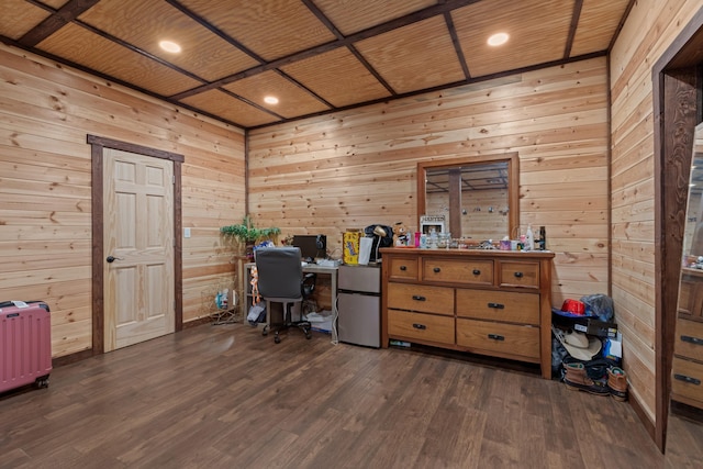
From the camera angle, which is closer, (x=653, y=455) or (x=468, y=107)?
(x=653, y=455)

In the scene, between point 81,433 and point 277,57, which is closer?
point 81,433

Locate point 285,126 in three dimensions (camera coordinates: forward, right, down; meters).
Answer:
(4.62, -0.96, -1.56)

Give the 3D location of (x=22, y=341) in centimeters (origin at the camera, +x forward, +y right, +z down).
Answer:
(242, -250, 81)

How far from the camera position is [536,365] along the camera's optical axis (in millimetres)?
2842

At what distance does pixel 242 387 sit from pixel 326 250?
2.09 meters

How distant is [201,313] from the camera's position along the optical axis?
423 cm

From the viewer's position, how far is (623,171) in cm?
248

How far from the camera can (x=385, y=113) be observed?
3.91 metres

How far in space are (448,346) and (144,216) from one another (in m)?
3.54

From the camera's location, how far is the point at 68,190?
2.99 meters

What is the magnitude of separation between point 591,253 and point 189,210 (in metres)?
4.45

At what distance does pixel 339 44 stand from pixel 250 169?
269cm

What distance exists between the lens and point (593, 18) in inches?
93.8

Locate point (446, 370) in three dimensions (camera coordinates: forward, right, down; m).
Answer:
(2.79, 0.83, 1.19)

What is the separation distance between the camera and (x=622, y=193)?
250 centimetres

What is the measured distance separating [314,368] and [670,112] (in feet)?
9.82

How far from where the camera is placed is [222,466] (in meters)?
1.65

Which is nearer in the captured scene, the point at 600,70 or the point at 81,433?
the point at 81,433

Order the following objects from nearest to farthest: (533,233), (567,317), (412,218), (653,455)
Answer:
1. (653,455)
2. (567,317)
3. (533,233)
4. (412,218)

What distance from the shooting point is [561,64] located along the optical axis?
9.86ft

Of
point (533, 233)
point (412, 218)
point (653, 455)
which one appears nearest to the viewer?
point (653, 455)

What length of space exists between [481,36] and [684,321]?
2390 millimetres
